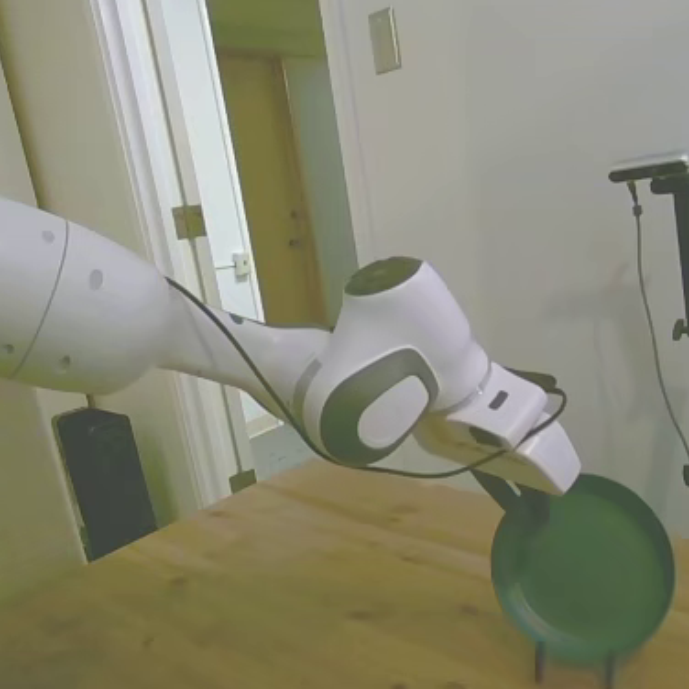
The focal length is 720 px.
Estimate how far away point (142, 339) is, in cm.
46.4
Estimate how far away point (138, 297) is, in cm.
45.7
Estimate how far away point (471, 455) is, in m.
0.731
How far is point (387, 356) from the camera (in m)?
0.583
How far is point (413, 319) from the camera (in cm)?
59.0
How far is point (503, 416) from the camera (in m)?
0.635
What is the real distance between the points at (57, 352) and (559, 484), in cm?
42.7
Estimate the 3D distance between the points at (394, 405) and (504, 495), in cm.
27.0
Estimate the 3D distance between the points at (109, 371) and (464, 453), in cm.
38.2
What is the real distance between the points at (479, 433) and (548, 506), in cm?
17.4
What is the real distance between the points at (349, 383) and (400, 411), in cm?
4.9
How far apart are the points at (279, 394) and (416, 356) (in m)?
0.132
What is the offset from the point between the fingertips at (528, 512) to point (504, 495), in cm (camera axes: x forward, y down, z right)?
0.3, -1.8, -2.6
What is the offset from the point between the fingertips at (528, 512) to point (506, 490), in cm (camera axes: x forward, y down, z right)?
0.4, -2.4, -2.4
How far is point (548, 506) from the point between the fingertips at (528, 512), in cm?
3.9
